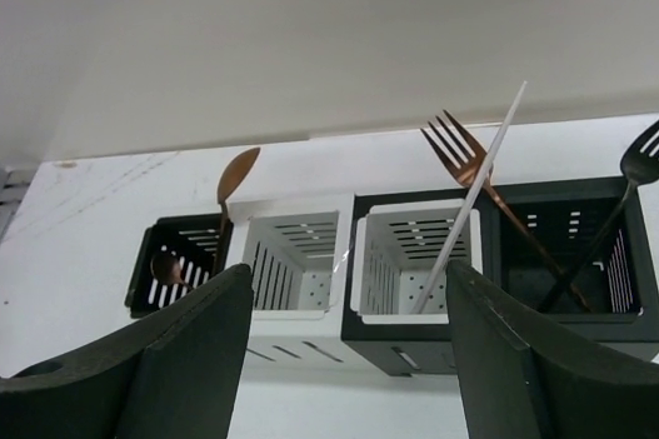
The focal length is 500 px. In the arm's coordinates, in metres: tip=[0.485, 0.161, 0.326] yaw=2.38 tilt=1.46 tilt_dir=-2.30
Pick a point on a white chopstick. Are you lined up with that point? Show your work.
White chopstick: at (479, 180)
Where the gripper would land, going straight down: (471, 430)
Gap right in the picture: about 0.039 m
Gap up in the picture: about 0.124 m
Picture right, in the arm's axes = (cos(yaw), sin(yaw)) = (cos(2.38), sin(2.38)) = (-0.724, 0.690)
Picture up, in the arm's axes = (-sin(yaw), cos(yaw)) = (-0.690, -0.724)
Move = gap right * picture right + gap up * picture up = 0.039 * (-0.724, 0.690) + 0.124 * (-0.690, -0.724) = (-0.114, -0.063) m
New position = tip + move = (0.485, 0.161) + (-0.114, -0.063) = (0.371, 0.098) m
Distance to move = sqrt((-0.114)^2 + (-0.063)^2) = 0.130 m
Lined up (within 0.02 m)? 0.130 >= 0.02, so no
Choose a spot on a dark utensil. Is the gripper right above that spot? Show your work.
Dark utensil: at (648, 158)
Where the gripper would land, going straight down: (471, 430)
Gap right in the picture: about 0.137 m
Gap up in the picture: about 0.117 m
Picture right, in the arm's axes = (cos(yaw), sin(yaw)) = (cos(2.38), sin(2.38)) = (-0.724, 0.690)
Picture up, in the arm's axes = (-sin(yaw), cos(yaw)) = (-0.690, -0.724)
Move = gap right * picture right + gap up * picture up = 0.137 * (-0.724, 0.690) + 0.117 * (-0.690, -0.724) = (-0.180, 0.010) m
New position = tip + move = (0.485, 0.161) + (-0.180, 0.010) = (0.305, 0.171) m
Distance to move = sqrt((-0.180)^2 + 0.010^2) = 0.180 m
Lined up (within 0.02 m)? 0.180 >= 0.02, so no
